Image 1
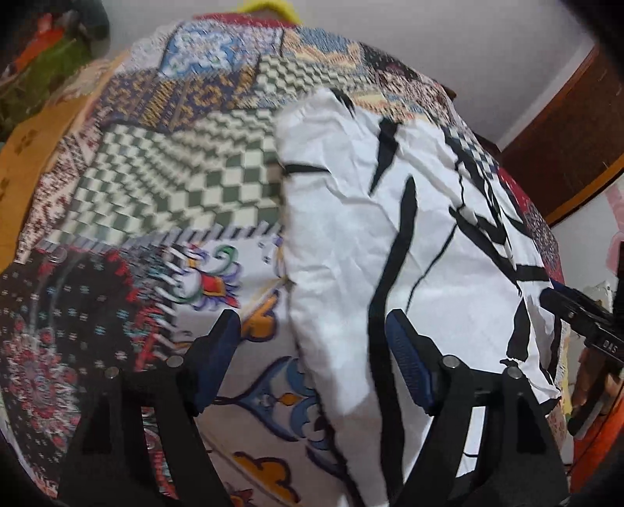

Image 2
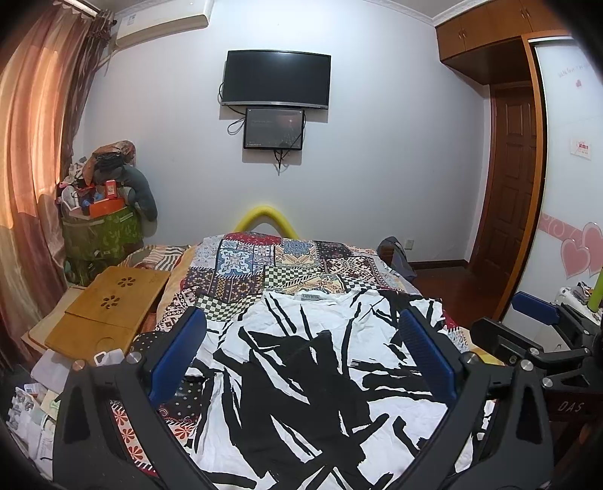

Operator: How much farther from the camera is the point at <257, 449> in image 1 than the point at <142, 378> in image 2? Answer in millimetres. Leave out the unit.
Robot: 34
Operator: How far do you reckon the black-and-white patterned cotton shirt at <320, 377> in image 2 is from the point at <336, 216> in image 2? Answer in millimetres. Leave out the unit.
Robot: 1527
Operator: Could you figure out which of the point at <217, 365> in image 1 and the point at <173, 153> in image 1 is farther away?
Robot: point at <173, 153> in image 1
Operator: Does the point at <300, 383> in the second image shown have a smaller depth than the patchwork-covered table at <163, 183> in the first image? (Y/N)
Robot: N
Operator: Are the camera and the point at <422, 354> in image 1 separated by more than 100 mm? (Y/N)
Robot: N
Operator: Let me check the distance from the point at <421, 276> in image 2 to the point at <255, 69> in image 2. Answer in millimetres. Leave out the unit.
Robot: 2194
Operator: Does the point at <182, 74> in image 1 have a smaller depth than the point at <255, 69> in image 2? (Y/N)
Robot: Y
